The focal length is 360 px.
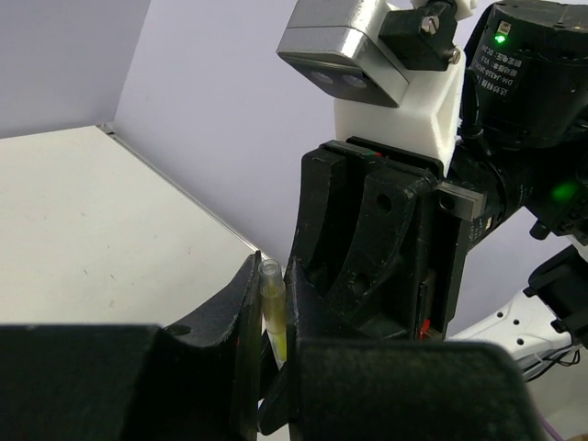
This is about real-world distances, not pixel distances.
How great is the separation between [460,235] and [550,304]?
361mm

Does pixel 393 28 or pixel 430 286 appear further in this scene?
pixel 430 286

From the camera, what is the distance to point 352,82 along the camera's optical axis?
0.448ft

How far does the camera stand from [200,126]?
2.516ft

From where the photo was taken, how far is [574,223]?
0.207 meters

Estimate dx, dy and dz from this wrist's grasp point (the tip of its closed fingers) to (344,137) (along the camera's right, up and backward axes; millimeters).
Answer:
(31, 58, -22)

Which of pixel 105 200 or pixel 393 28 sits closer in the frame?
pixel 393 28

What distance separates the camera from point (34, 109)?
2.110ft

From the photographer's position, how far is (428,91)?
0.132 m

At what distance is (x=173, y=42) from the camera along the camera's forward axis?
2.364 feet

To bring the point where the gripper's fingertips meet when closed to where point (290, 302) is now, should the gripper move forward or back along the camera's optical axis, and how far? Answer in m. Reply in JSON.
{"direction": "back", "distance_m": 0.052}

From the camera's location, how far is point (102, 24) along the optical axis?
647 mm

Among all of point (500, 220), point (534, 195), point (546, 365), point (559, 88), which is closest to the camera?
point (559, 88)

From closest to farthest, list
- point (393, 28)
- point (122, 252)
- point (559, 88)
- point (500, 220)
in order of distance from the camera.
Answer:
point (393, 28) → point (559, 88) → point (500, 220) → point (122, 252)

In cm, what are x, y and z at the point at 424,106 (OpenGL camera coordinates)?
(4.9, 4.4, -13.4)

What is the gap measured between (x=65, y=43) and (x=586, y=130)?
0.738m

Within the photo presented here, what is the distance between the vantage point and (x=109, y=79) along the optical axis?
0.748 metres

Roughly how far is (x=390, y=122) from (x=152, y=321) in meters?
0.465

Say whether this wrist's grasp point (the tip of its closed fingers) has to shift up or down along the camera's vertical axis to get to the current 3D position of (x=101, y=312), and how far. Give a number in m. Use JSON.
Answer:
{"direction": "down", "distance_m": 0.101}

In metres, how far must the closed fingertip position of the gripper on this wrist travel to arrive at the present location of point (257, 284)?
0.040

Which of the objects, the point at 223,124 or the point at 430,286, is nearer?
the point at 430,286

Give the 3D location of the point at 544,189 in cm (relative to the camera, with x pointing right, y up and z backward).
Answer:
(15.2, 2.0, -21.5)

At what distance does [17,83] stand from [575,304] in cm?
85.2

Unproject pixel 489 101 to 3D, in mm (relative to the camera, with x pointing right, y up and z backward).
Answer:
(95, 59, -172)

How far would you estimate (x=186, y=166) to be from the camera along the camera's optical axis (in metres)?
0.816

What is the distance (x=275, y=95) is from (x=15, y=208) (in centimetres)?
46.4

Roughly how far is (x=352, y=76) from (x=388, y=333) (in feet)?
0.356
